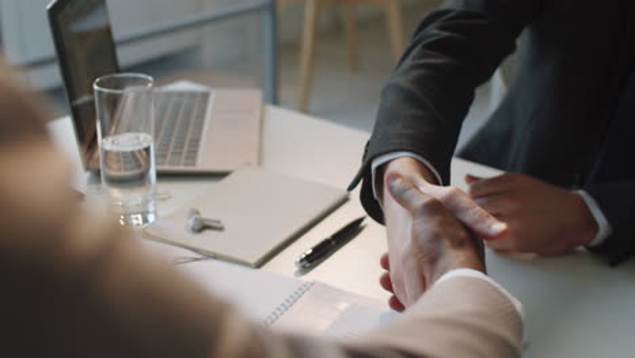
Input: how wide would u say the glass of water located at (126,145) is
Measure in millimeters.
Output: Around 61 millimeters.
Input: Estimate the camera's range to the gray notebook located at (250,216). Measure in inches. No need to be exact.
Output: Around 51 inches.
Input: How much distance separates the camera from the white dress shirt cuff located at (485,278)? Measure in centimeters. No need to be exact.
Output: Around 97 centimeters.
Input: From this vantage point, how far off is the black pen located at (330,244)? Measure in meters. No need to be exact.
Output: Around 1.26 meters.
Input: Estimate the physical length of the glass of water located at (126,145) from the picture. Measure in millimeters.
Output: Around 177 millimeters.
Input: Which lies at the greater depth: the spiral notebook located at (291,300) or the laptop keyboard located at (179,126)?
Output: The laptop keyboard.
